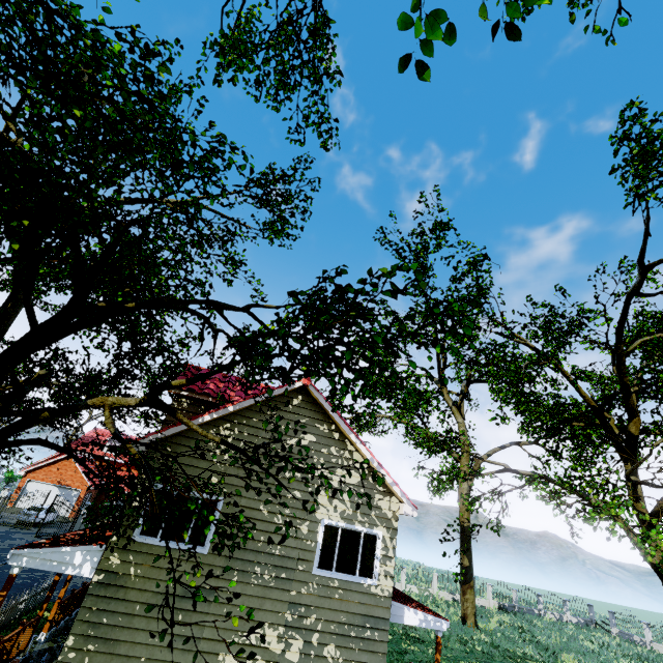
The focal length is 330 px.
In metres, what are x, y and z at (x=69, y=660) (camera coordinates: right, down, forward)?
(-5.99, 7.53, 7.59)

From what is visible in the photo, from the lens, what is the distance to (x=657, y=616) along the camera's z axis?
64.4 meters

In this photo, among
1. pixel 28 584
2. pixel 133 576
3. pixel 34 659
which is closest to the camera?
pixel 133 576

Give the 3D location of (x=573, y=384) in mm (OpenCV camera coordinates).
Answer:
(12507, 2759, 17141)

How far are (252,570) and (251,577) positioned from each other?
0.16 m

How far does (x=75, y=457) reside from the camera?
599 cm

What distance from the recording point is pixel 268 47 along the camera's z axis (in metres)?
15.7

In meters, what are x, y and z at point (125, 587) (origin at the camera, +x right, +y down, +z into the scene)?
(-5.18, 6.46, 8.35)

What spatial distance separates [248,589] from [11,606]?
1004 centimetres

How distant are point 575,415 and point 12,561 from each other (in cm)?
2615

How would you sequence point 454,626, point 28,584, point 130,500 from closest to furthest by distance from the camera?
1. point 130,500
2. point 28,584
3. point 454,626

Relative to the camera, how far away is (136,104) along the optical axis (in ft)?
22.8

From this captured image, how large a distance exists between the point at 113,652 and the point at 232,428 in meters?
5.61

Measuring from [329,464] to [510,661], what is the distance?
20.2m

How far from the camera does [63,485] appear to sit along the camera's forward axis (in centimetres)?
3412

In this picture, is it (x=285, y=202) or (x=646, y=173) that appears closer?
(x=646, y=173)

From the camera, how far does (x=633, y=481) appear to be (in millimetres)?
14695

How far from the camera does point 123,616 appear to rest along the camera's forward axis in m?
8.12

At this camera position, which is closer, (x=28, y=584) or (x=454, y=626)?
(x=28, y=584)

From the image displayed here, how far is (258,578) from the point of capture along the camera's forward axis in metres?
9.13

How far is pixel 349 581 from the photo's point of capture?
380 inches

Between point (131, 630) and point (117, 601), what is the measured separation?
74cm

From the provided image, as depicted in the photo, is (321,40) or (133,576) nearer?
(133,576)
